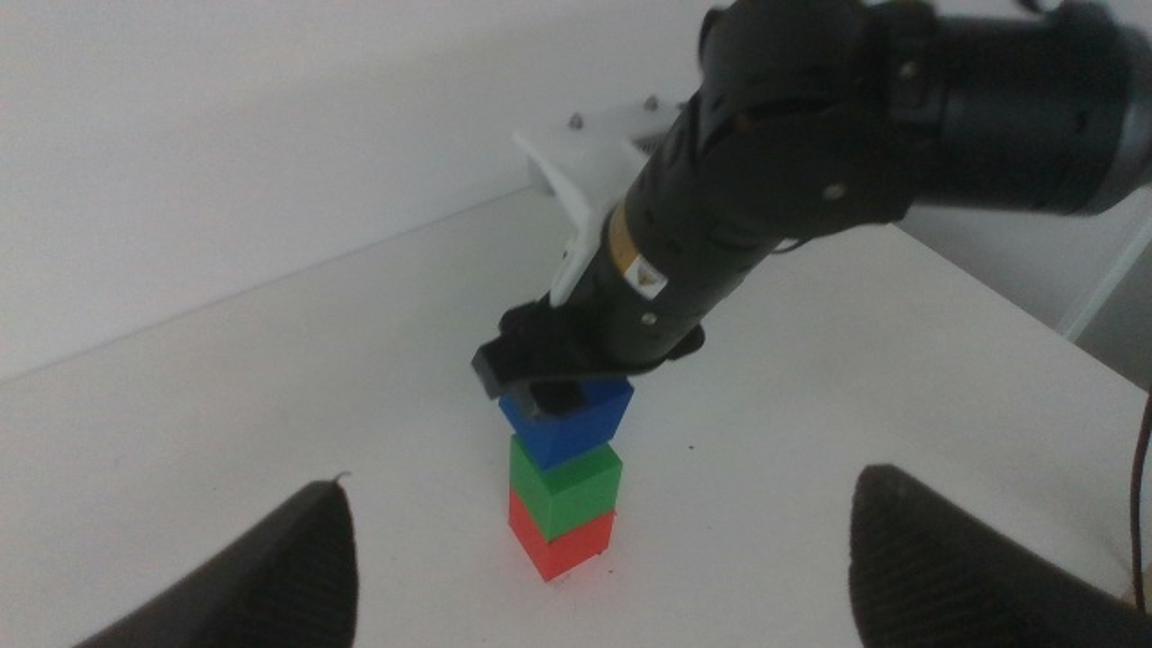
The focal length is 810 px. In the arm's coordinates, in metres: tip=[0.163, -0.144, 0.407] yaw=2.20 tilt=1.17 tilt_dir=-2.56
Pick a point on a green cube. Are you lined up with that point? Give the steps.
Green cube: pixel (566, 494)
Spot straight below the gripper: below the image
Error right in the image ≈ 0.014 m
Error up in the image ≈ 0.200 m
Image right, in the arm's axes = (cos(yaw), sin(yaw)) = (cos(2.20), sin(2.20)) = (-0.589, 0.808)
Image up, in the arm's axes = (-sin(yaw), cos(yaw)) = (-0.808, -0.589)
Move = error right · image right + error up · image up = 0.014 · (-0.589, 0.808) + 0.200 · (-0.808, -0.589) = (-0.170, -0.106) m
Target = tip + move = (0.163, -0.144) + (-0.170, -0.106) = (-0.007, -0.250) m
Distance to move = √((-0.170)² + (-0.106)²) = 0.200 m
Lined up (within 0.02 m)? 0.200 ≥ 0.02, so no
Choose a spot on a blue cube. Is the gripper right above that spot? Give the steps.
Blue cube: pixel (558, 438)
Spot straight below the gripper: below the image
Error right in the image ≈ 0.008 m
Error up in the image ≈ 0.202 m
Image right, in the arm's axes = (cos(yaw), sin(yaw)) = (cos(2.20), sin(2.20)) = (-0.589, 0.808)
Image up, in the arm's axes = (-sin(yaw), cos(yaw)) = (-0.808, -0.589)
Move = error right · image right + error up · image up = 0.008 · (-0.589, 0.808) + 0.202 · (-0.808, -0.589) = (-0.168, -0.113) m
Target = tip + move = (0.163, -0.144) + (-0.168, -0.113) = (-0.005, -0.257) m
Distance to move = √((-0.168)² + (-0.113)²) = 0.202 m
Lined up (within 0.02 m)? 0.202 ≥ 0.02, so no
